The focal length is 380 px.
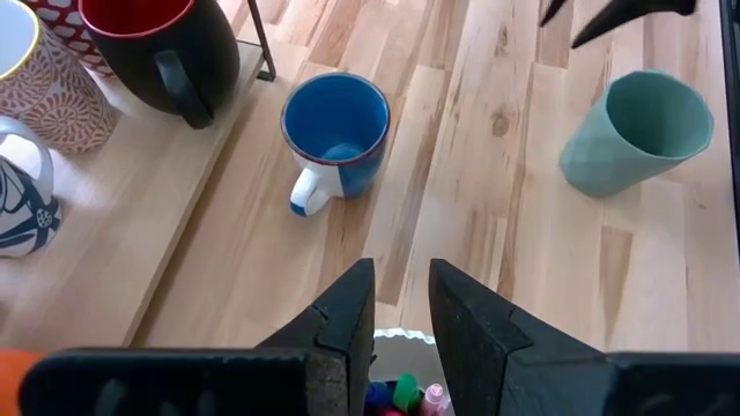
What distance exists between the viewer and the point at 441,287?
0.09 meters

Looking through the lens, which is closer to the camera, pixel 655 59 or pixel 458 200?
pixel 458 200

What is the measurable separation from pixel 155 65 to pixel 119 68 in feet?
0.12

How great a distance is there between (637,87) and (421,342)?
306 mm

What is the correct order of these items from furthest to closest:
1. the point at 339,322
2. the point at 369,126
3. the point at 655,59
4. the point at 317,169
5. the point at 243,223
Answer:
the point at 655,59 → the point at 243,223 → the point at 369,126 → the point at 317,169 → the point at 339,322

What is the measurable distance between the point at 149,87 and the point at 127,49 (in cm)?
3.3

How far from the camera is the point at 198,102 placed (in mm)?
288

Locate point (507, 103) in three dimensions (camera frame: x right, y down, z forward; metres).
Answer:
(0.154, -0.123, 0.427)

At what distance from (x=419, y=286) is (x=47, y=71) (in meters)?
0.34

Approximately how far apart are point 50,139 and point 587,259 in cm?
50.0

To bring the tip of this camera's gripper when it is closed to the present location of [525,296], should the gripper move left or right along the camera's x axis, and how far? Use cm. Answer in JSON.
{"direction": "right", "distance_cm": 13.4}

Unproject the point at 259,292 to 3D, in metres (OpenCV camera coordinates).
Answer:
(-0.106, 0.077, 0.350)

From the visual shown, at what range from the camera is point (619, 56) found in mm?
452

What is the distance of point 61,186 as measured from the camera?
0.34 m

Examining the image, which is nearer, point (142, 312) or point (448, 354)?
point (448, 354)

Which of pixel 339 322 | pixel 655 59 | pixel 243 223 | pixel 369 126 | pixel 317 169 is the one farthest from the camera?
pixel 655 59

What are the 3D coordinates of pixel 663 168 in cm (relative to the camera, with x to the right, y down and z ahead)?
(24.2, -3.6, 30.9)

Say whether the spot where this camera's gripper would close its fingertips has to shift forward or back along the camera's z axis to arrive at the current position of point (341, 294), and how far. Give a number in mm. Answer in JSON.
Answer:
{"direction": "back", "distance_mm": 29}

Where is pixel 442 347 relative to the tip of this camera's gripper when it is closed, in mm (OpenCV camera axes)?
(7, 14, -20)

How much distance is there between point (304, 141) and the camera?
1.118 feet

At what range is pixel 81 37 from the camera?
321 mm

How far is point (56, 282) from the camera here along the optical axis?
0.31 m

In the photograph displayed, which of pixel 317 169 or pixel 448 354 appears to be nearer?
pixel 448 354

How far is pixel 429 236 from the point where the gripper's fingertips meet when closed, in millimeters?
265

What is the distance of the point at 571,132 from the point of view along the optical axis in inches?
16.32

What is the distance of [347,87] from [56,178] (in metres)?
0.28

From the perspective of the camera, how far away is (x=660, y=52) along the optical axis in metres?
0.46
